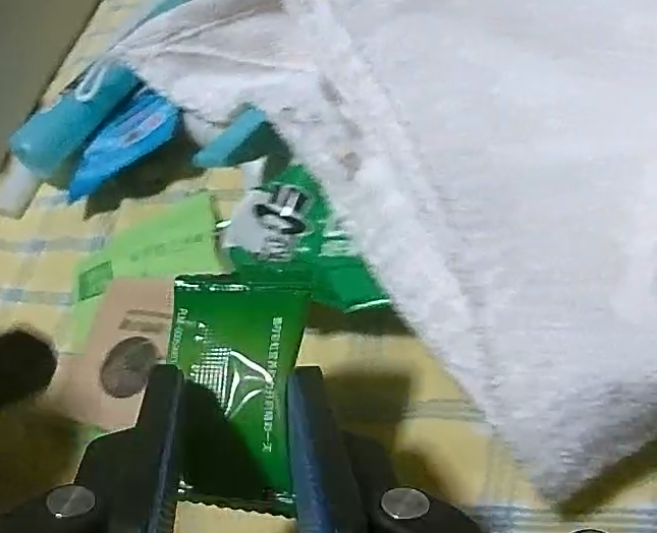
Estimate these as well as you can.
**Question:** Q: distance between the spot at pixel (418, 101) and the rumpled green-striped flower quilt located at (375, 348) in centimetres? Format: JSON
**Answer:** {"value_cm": null}

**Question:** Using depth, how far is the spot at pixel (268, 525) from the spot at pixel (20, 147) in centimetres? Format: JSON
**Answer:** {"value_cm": 23.1}

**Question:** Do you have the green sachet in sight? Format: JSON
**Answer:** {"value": true}

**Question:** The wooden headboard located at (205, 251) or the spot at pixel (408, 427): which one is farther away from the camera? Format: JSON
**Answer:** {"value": null}

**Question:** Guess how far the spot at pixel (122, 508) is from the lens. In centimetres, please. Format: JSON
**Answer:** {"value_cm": 7.9}

